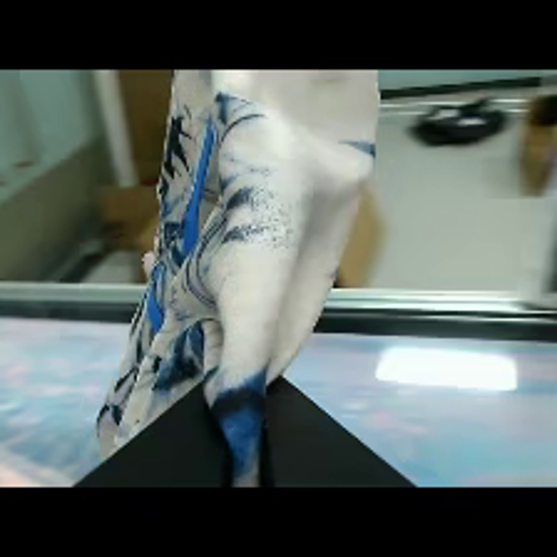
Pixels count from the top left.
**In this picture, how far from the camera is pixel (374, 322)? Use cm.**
95.9 centimetres

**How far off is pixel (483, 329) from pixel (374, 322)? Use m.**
0.170 metres

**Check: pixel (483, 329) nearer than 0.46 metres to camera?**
nope

